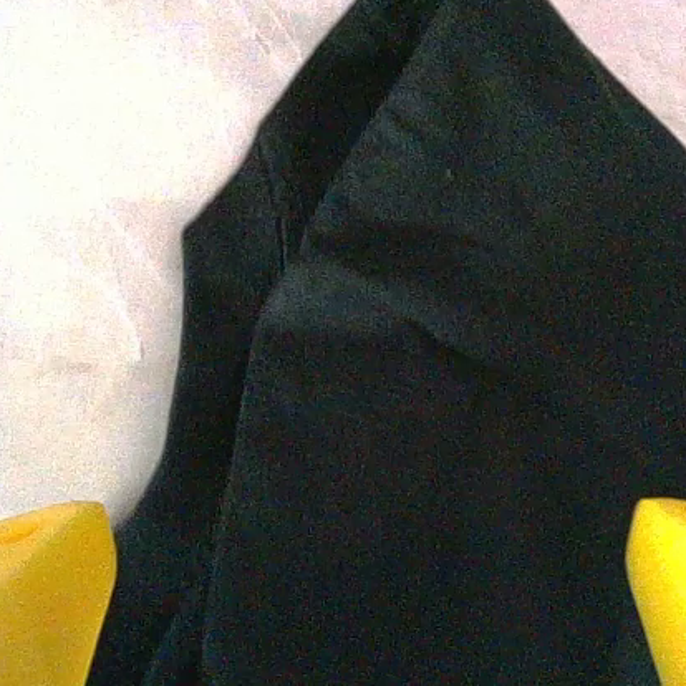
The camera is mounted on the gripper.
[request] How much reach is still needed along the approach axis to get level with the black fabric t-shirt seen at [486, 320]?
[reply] 0.078 m forward.
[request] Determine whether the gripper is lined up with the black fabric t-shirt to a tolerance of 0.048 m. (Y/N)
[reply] Y
